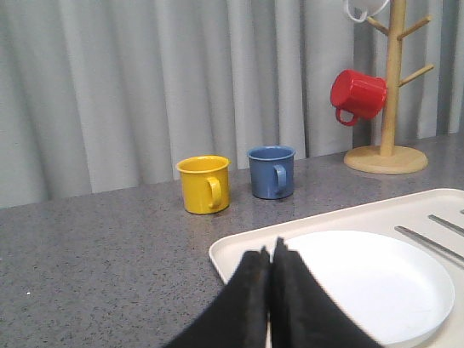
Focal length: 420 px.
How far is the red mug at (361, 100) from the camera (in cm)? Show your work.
True size ≈ 9.3 cm
Opposite edges: (331, 92), (383, 107)
Apparent size = √((383 - 331)² + (107 - 92)²) = 54 px
Distance = focal length · true size / apparent size = 420 · 9.3 / 54 = 72.3 cm
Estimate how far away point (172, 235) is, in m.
0.550
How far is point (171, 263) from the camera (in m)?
0.482
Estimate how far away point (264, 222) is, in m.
0.573
